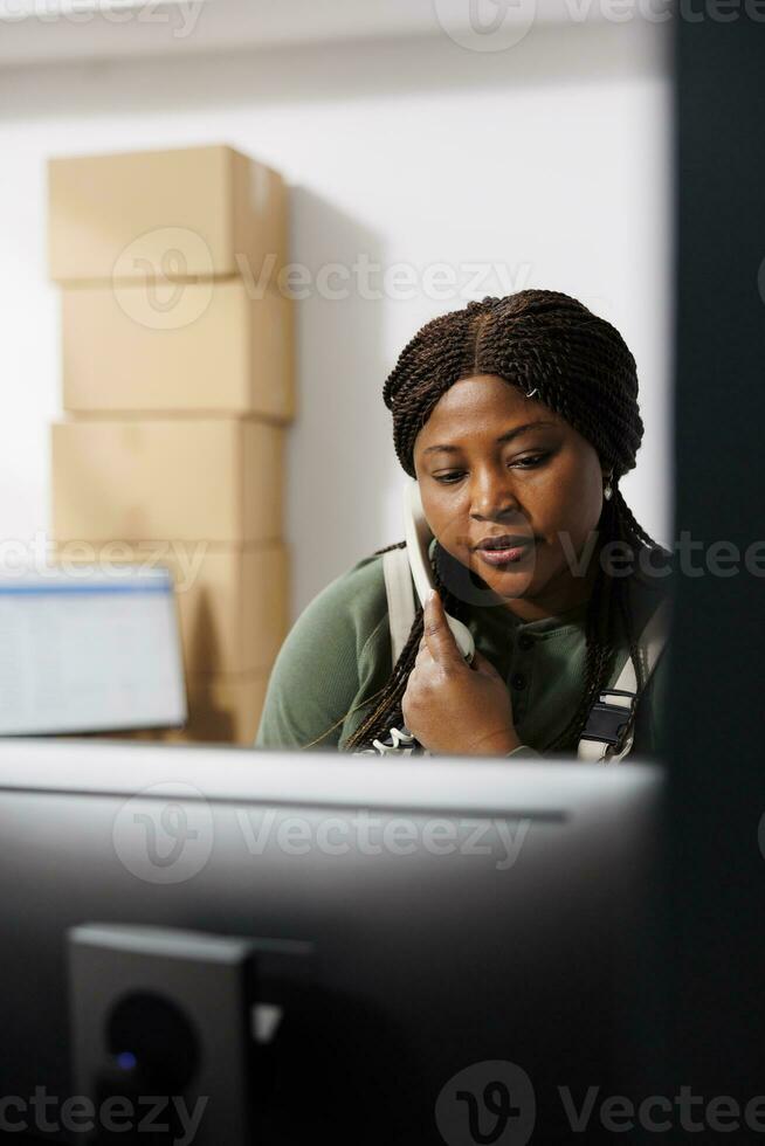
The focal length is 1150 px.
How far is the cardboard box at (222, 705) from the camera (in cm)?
283.0
